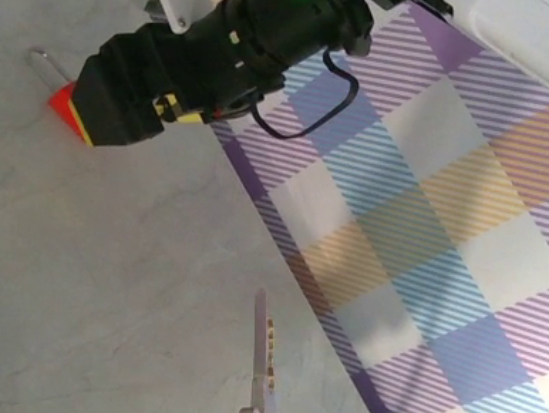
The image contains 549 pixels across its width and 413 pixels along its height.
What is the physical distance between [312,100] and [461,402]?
16.36 inches

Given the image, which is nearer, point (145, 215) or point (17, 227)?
point (17, 227)

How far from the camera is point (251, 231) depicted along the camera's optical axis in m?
0.630

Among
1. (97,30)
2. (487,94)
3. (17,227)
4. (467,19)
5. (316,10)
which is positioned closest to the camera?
(467,19)

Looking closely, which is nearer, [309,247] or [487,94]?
[487,94]

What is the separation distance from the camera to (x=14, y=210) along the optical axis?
37.9 cm

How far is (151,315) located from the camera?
1.417ft

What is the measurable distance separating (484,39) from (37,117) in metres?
0.333

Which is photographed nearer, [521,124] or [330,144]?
[521,124]

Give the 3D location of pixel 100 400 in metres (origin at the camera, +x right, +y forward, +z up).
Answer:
(-0.114, 0.351, -0.126)

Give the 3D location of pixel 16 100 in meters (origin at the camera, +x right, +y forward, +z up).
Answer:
(-0.202, 0.437, 0.083)

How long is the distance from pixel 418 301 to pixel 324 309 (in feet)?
0.402

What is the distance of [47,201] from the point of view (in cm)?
40.7

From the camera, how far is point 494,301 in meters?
0.647

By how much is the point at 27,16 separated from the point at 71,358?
0.322 metres

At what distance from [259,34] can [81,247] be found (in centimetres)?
20.0

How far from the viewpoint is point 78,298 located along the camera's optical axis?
0.382 m

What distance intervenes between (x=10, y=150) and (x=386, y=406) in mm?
545

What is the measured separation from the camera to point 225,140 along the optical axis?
76.9 centimetres

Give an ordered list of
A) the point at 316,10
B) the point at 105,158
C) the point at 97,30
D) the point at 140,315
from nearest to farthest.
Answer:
the point at 316,10 < the point at 140,315 < the point at 105,158 < the point at 97,30

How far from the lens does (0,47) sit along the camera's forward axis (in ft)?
1.489

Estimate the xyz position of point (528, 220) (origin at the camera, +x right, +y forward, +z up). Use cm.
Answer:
(28.1, 62.5, -1.6)

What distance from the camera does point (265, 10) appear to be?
336 millimetres
